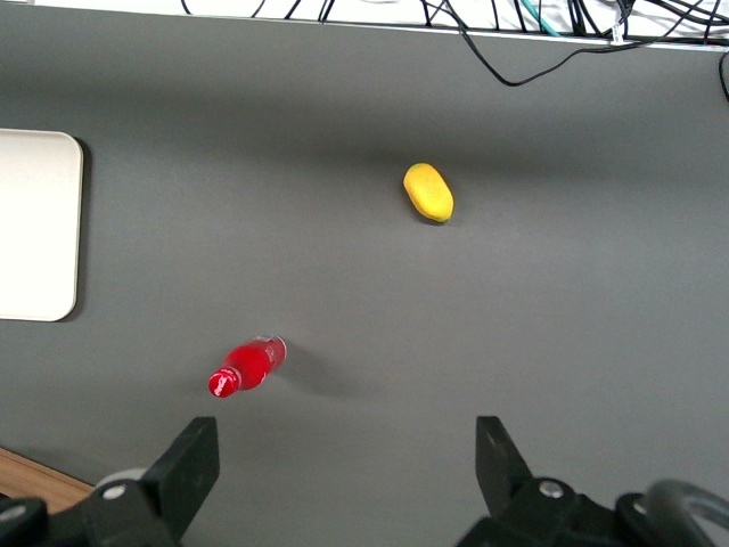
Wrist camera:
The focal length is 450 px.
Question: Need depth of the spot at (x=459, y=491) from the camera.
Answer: 65.6 cm.

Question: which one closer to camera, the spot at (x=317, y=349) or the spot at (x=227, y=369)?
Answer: The spot at (x=227, y=369).

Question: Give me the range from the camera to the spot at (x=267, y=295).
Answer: 64.3 cm.

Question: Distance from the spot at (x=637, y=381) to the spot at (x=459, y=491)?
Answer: 29.6 cm.

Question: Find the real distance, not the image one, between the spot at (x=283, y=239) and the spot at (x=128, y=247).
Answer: 22.3 cm.

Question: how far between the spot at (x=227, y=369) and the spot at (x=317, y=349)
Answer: 16.8 cm.

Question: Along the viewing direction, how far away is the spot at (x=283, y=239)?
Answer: 63.9 cm.

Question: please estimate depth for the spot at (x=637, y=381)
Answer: 63.8 cm.

